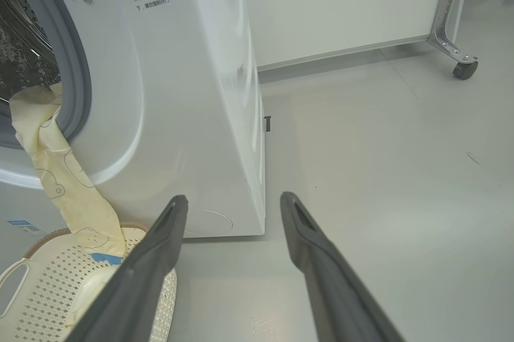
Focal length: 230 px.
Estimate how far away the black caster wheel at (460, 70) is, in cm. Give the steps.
True span ≈ 6.3 cm
Edge pixels: (452, 71), (475, 70)
Span in pixels = √((475 - 452)² + (71 - 70)²) = 23 px
Depth = focal length · true span / span in pixels = 230 · 6.3 / 23 = 63.0 cm
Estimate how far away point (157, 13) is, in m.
0.190
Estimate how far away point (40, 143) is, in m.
0.326
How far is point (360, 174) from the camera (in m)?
0.544
